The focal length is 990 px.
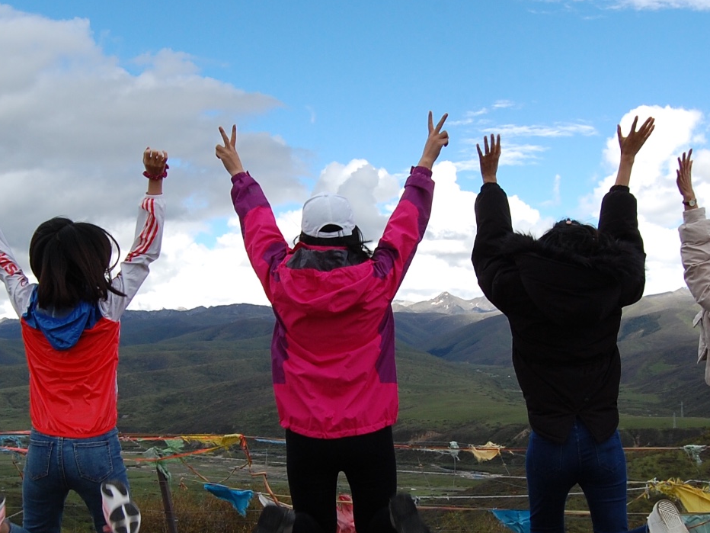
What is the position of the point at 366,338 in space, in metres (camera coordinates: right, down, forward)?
(0.06, 0.37, 5.07)

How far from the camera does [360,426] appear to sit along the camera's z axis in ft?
16.5

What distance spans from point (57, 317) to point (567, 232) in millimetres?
2847

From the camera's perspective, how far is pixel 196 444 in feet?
34.1

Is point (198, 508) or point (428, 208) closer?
point (428, 208)

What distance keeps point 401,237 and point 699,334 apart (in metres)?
2.03

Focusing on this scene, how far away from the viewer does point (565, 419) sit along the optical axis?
5.40 meters

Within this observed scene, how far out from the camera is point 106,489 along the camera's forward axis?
17.4ft

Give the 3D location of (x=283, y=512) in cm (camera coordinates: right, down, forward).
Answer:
(-39, 132, 524)

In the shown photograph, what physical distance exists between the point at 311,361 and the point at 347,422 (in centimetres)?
37

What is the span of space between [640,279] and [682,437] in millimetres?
61912

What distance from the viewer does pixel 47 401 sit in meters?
5.42

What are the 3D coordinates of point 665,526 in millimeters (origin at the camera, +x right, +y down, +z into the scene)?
(1693, 1420, 5349)

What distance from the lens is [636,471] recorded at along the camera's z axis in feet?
103

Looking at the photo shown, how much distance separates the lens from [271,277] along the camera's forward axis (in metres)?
5.18

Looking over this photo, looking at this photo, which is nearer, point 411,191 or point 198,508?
point 411,191

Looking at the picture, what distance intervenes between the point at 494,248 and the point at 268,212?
1277 mm

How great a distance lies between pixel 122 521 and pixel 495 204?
2.72 meters

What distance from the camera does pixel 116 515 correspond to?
517 cm

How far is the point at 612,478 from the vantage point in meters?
5.51
